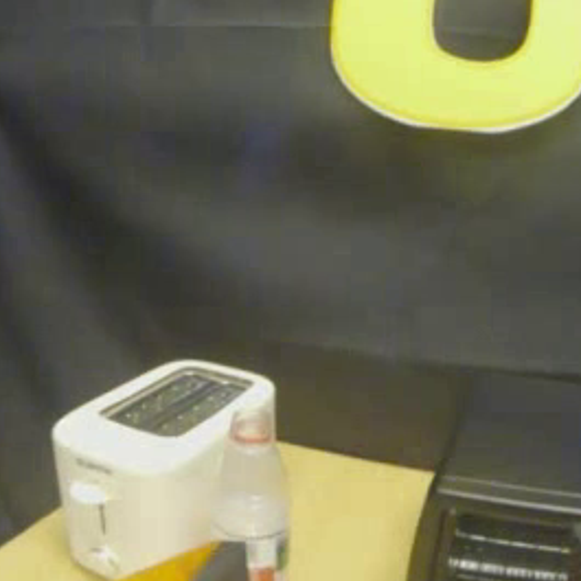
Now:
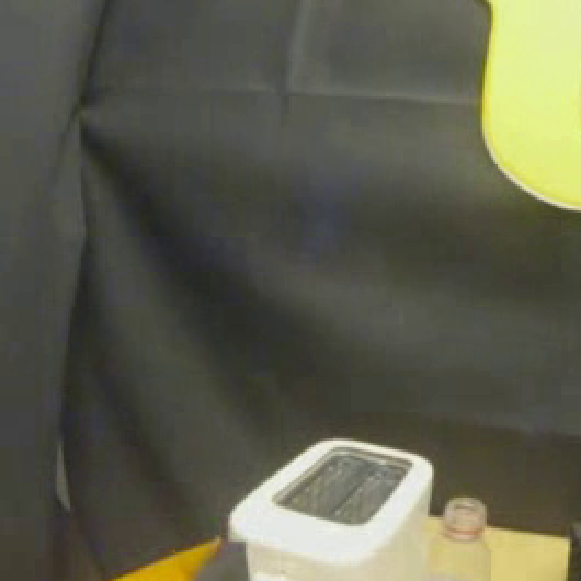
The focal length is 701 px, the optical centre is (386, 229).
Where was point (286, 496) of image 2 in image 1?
[118, 411]
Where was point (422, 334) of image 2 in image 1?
[280, 258]
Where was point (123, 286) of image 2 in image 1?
[12, 221]
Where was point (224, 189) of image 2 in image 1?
[98, 124]
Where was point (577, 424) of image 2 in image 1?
[438, 349]
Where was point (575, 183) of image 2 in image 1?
[422, 99]
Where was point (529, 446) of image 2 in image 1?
[392, 372]
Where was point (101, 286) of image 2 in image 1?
out of view
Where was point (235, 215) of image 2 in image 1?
[108, 149]
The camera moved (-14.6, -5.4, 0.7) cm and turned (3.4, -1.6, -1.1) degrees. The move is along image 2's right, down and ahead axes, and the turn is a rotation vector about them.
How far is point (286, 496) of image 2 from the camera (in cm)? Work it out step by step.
Match in image 1: (118, 411)
Lens distortion: too large to triangulate
Depth ≈ 56.2 cm
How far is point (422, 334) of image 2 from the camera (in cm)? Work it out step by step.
Match in image 1: (280, 258)
Lens distortion: too large to triangulate
Depth ≈ 81.7 cm
